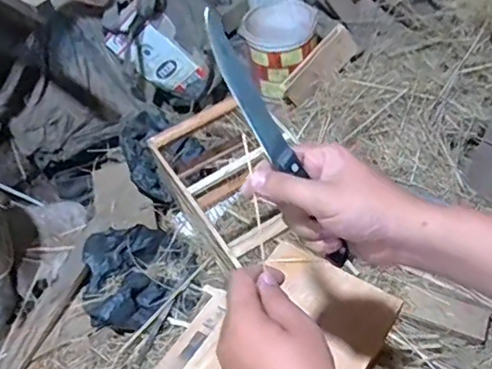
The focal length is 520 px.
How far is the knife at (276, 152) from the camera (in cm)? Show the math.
Edge pixels: (203, 14), (342, 266)
Real size across the line of sight ≈ 23.2 cm
Apparent size = √((342 - 203)² + (266 - 14)²) = 288 px
Distance = focal length · real size / apparent size = 520 · 23.2 / 288 = 41.9 cm
